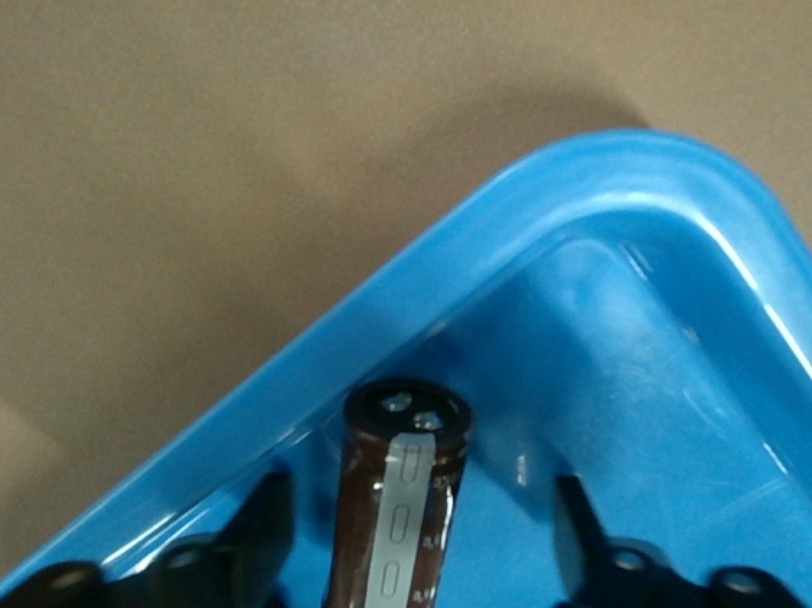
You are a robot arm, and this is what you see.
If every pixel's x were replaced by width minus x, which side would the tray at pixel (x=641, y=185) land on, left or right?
Left.
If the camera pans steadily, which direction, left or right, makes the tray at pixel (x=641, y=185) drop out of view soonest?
Left.
